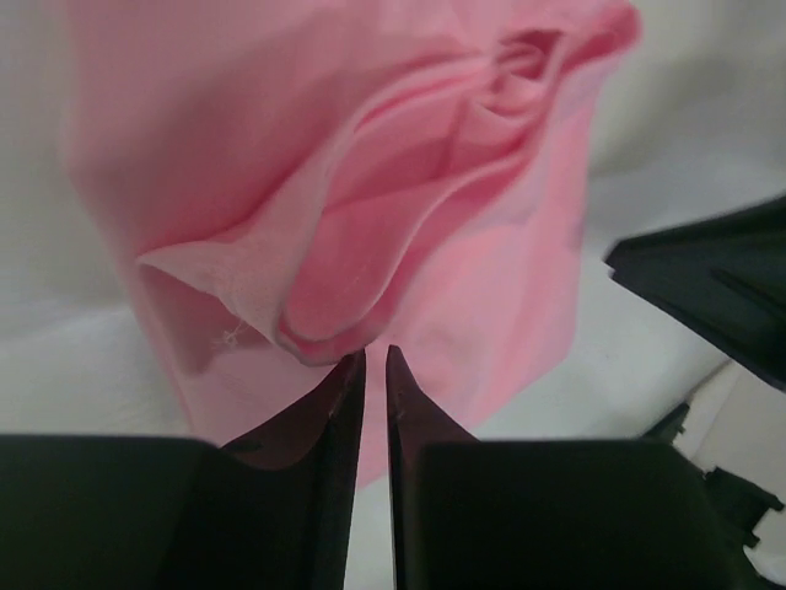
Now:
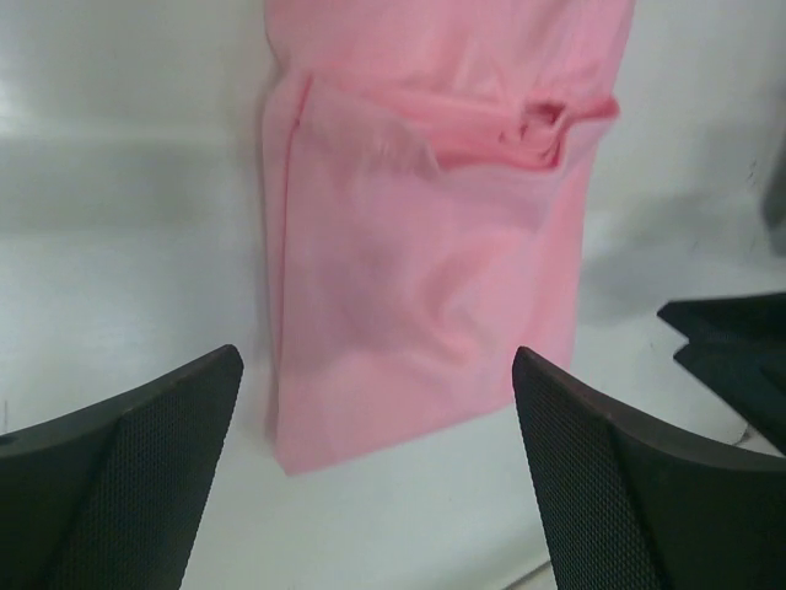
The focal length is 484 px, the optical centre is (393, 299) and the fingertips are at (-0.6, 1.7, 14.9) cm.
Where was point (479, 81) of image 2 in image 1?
[423, 17]
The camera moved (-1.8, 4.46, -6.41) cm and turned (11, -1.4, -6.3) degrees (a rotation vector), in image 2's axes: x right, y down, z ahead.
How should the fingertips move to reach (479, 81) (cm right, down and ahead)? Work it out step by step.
Match in image 1: (423, 17)
Lens distortion: small
Corrected for the turn = (423, 17) rotated by (-11, 1.4, 6.3) degrees = (455, 135)
Parallax in y = 135 - 81 = 54 px
Pixels from centre = 135 - 299 = -164 px
Depth = (focal length * move down - pixels from centre * move ahead) / parallax = (484 * 4.46 - (-164) * (-6.41)) / 54 = (2158.64 - 1051.24) / 54 = 1107.4 / 54 = 20.5 cm
Right of the camera = (x - centre x) * depth / focal length = (479 - 393) * 20.5 / 484 = 3.6 cm
Down from the camera = (y - centre y) * depth / focal length = (81 - 299) * 20.5 / 484 = -9.2 cm
From the fingertips = (right, down, depth) - fingertips = (3.6, -9.2, 20.5) - (-0.6, 1.7, 14.9) = (4.2, -10.9, 5.6) cm
Is that point where the fingertips would close? no
